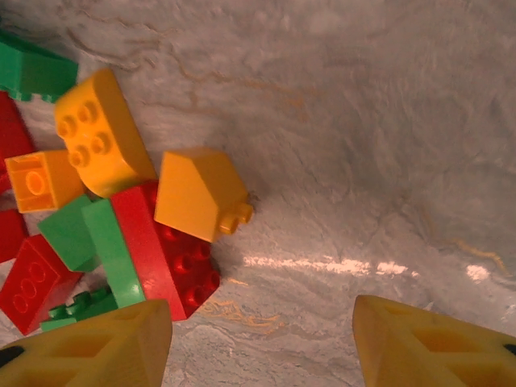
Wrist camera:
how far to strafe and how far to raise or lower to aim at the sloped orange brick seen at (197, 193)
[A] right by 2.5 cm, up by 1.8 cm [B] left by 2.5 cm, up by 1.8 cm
B
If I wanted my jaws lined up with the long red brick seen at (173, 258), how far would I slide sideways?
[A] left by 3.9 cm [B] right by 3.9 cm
A
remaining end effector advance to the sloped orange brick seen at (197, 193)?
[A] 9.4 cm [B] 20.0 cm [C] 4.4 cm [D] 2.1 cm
C
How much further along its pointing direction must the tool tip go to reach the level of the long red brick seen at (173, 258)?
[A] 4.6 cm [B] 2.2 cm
A
